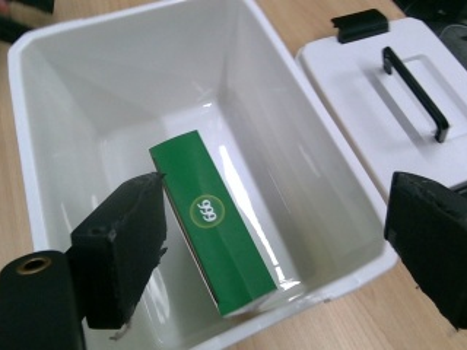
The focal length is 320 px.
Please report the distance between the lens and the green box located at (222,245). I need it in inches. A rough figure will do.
about 6 in
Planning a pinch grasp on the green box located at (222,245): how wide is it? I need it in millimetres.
about 27 mm
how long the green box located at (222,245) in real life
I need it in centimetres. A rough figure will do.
about 9 cm
